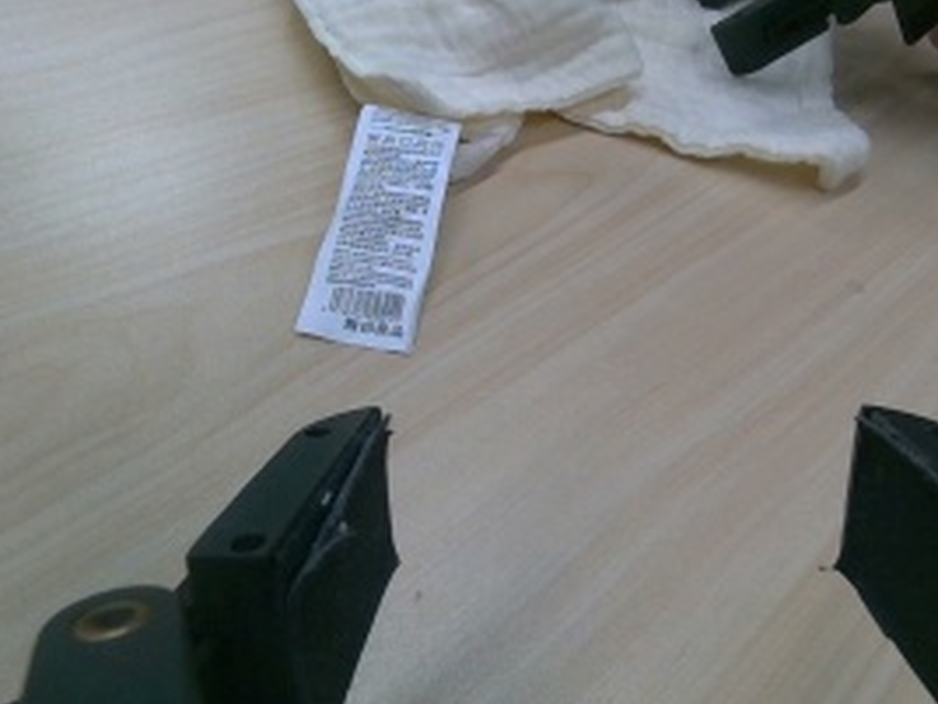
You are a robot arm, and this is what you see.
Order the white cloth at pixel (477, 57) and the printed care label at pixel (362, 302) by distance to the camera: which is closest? The printed care label.
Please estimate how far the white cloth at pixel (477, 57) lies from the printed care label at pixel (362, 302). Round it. ~0.11 m.
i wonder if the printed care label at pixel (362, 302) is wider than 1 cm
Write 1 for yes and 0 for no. 1
